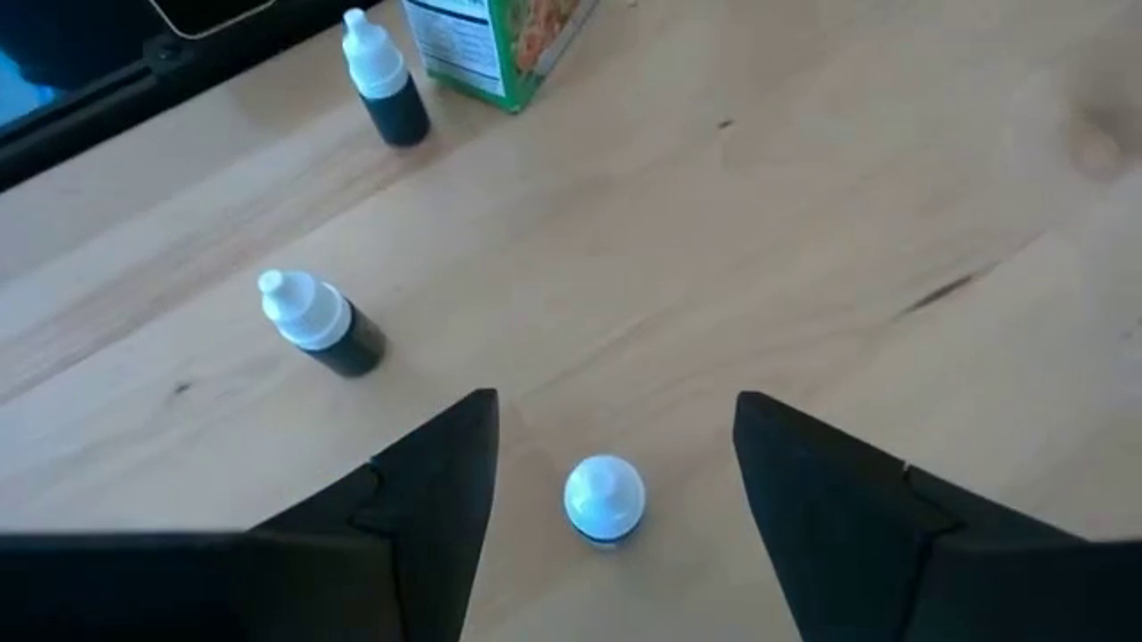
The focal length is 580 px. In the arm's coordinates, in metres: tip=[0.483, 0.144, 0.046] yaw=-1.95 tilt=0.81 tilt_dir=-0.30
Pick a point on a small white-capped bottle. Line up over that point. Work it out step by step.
Small white-capped bottle: pixel (604, 500)
Spot straight below the gripper: (623, 461)
Gap right in the image ≈ -0.006 m
Gap up in the image ≈ -0.010 m
Image right, in the arm's axes = (cos(yaw), sin(yaw)) = (cos(-1.95), sin(-1.95)) = (-0.370, -0.929)
Image up, in the arm's axes = (-sin(yaw), cos(yaw)) = (0.929, -0.370)
Move = gap right · image right + gap up · image up = -0.006 · (-0.370, -0.929) + (-0.010) · (0.929, -0.370) = (-0.007, 0.009) m
Goal = tip + move = (0.483, 0.144) + (-0.007, 0.009) = (0.476, 0.153) m
Distance to move = √((-0.007)² + 0.009²) = 0.011 m
Already lined up (within 0.02 m)? 0.011 < 0.02, so yes
